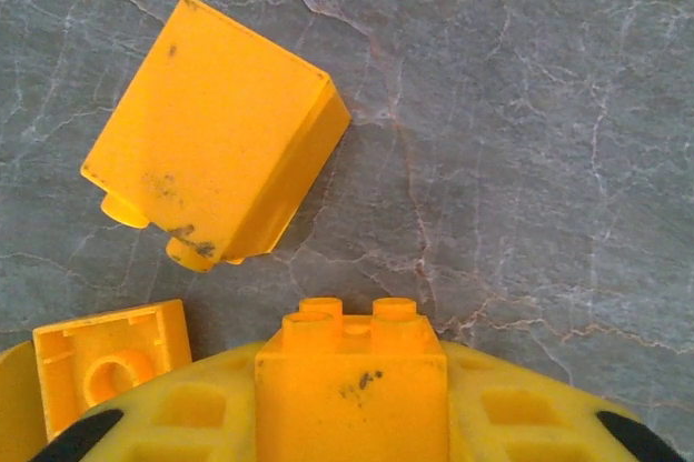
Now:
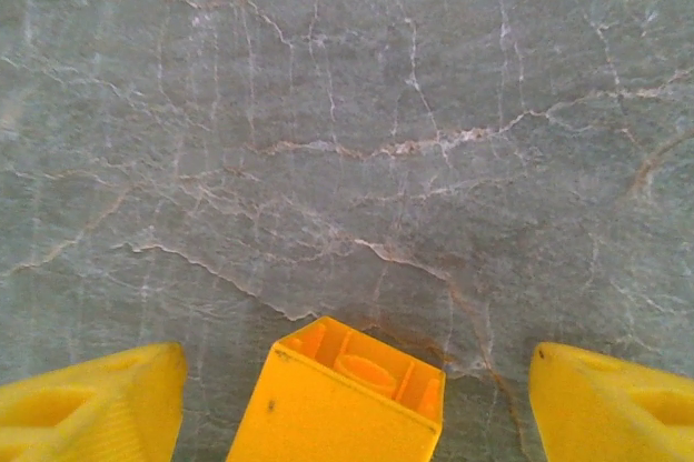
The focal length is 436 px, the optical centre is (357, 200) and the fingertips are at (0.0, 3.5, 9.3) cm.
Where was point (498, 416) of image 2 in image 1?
[393, 162]
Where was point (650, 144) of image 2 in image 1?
out of view
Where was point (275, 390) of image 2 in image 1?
[178, 36]
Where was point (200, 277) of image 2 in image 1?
[128, 12]
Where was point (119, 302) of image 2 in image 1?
[39, 30]
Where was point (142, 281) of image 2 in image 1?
[67, 12]
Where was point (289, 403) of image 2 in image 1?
[190, 47]
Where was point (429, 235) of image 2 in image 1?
out of view
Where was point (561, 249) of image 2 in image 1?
[477, 18]
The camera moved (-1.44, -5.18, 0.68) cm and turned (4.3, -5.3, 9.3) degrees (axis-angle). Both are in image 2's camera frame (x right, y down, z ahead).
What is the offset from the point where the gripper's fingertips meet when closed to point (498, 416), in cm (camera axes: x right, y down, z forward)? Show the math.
Match in image 1: (393, 162)
Lens distortion: small
With the camera's turn undone = (393, 162) rotated by (-4.3, 5.3, -9.3) degrees = (430, 186)
Shift in y = 186 - 416 = -230 px
Pixels from centre = 186 - 200 = -14 px
Depth = (focal length * move down - pixels from centre * move ahead) / shift = (436 * (-5.18) - (-14) * 0.68) / (-230) = (-2258.48 - (-9.52)) / (-230) = -2248.96 / (-230) = 9.8 cm
Right of the camera = (x - centre x) * depth / focal length = (498 - 357) * 9.8 / 436 = 3.2 cm
Down from the camera = (y - centre y) * depth / focal length = (416 - 200) * 9.8 / 436 = 4.9 cm
Offset = (right, down, depth) - fingertips = (3.2, 4.9, 9.8) - (0.0, 3.5, 9.3) = (3.2, 1.4, 0.5) cm
Between the fingers? maybe
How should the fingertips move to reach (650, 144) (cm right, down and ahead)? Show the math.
Match in image 1: out of view, so can't triangulate
Depth by eye ≈ 9.5 cm
Right of the camera = (x - centre x) * depth / focal length = (650 - 357) * 9.5 / 436 = 6.4 cm
Down from the camera = (y - centre y) * depth / focal length = (144 - 200) * 9.5 / 436 = -1.2 cm
Offset = (right, down, depth) - fingertips = (6.4, -1.2, 9.5) - (0.0, 3.5, 9.3) = (6.4, -4.7, 0.2) cm
Between the fingers? no
